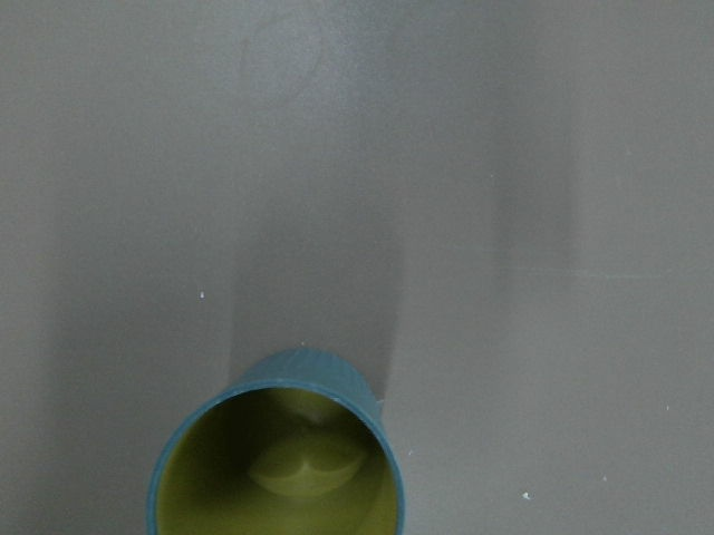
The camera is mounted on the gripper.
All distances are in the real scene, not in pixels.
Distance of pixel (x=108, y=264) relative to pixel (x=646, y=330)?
Roughly 27.8 cm in a straight line.
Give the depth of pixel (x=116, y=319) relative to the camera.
Looks like 25.9 cm.
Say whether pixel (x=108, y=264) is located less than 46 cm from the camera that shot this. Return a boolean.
true
